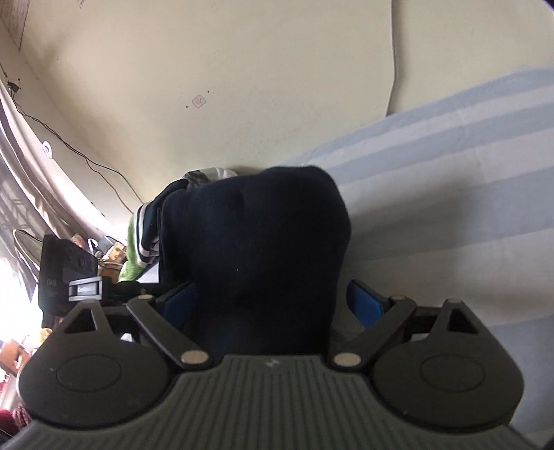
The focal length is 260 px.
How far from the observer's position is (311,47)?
0.372 meters

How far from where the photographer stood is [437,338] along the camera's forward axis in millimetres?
59

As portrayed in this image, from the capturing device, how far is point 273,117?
1.714ft

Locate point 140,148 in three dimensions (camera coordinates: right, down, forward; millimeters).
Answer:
(-499, -288, 825)

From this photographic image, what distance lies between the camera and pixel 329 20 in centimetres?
32.0

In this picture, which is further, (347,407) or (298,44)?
(298,44)

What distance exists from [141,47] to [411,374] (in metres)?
0.795

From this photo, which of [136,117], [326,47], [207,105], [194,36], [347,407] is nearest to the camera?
[347,407]

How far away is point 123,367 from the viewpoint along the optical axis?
4.7 cm

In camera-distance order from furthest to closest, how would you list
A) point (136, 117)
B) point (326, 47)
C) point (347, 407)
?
point (136, 117) → point (326, 47) → point (347, 407)

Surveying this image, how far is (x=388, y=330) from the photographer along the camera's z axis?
0.228 ft

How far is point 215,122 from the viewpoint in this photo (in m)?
0.604

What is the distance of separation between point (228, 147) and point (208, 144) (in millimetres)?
67

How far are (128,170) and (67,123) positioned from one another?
1.247ft

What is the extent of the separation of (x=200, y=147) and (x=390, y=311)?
720mm

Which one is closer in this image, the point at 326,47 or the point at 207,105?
the point at 326,47

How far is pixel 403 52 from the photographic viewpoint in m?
0.303

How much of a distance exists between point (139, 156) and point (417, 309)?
1.020 meters

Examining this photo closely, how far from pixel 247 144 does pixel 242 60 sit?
0.701 ft

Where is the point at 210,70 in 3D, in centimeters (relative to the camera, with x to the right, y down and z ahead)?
(-15.2, -35.5, 49.7)

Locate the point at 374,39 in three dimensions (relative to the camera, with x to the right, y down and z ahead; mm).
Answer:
(153, -297, 312)

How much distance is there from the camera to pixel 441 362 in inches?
1.96

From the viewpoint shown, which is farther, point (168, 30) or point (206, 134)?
point (206, 134)
